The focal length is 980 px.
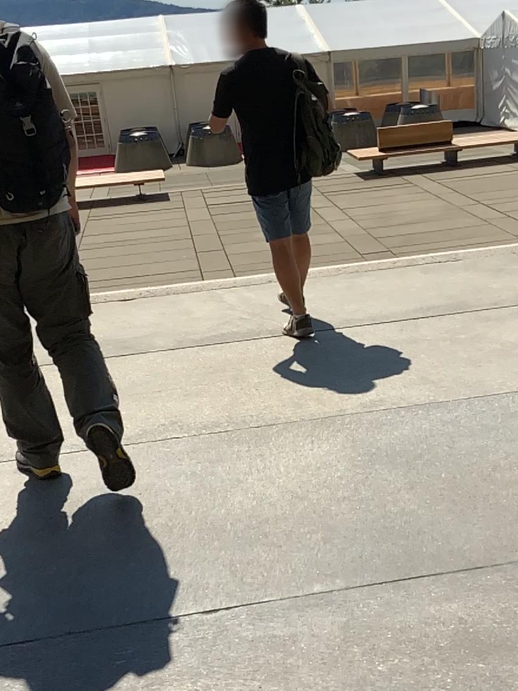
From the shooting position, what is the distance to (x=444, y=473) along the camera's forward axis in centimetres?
335

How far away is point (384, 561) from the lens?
110 inches

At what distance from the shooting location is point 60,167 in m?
3.16

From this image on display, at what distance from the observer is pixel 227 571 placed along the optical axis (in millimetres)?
2860

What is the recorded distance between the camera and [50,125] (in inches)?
122

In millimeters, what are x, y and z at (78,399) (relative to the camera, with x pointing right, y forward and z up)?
(-620, 3432, -188)

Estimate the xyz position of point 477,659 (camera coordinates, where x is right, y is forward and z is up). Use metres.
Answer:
(0.52, 2.27, -0.75)

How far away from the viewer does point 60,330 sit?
344cm

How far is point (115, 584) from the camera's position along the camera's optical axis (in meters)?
2.82

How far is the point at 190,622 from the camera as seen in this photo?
8.46ft

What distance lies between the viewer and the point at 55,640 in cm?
256
